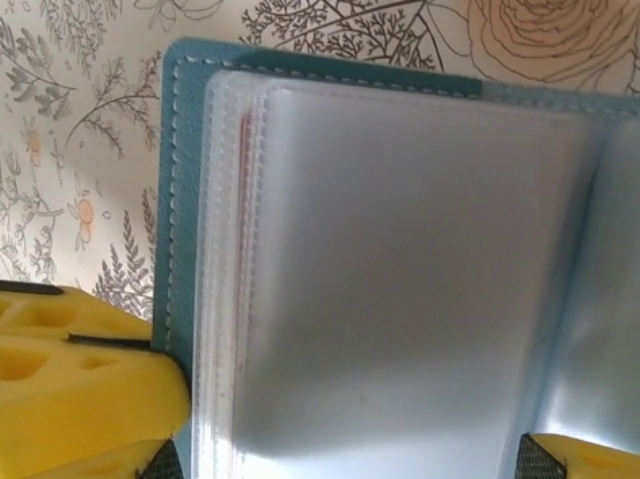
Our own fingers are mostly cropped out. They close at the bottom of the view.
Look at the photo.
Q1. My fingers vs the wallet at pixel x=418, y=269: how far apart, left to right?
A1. right by 12 mm

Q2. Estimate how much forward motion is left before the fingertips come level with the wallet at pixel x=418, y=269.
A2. 11 mm

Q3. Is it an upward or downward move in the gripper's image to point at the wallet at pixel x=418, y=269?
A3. up

